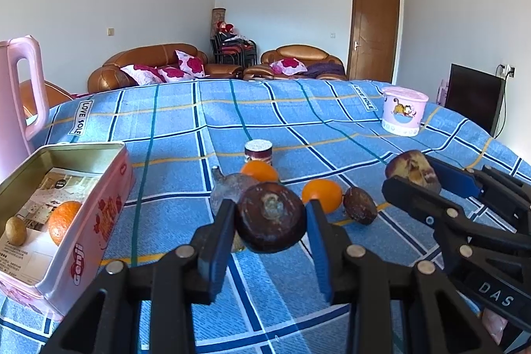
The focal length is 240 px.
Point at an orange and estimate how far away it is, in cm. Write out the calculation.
Location: (321, 189)
Edges: (304, 186), (341, 202)
Span in the image = sqrt((341 - 304)^2 + (202 - 186)^2) = 40 px
Physical span ≈ 3.9 cm
Depth = focal length * physical span / span in the image = 240 * 3.9 / 40 = 23.4 cm
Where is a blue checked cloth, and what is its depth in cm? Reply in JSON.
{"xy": [269, 329], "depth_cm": 11.5}
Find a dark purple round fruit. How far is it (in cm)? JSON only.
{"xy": [269, 221], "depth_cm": 10.8}
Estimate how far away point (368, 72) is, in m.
4.015
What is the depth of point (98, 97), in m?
0.389
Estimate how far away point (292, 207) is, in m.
0.113
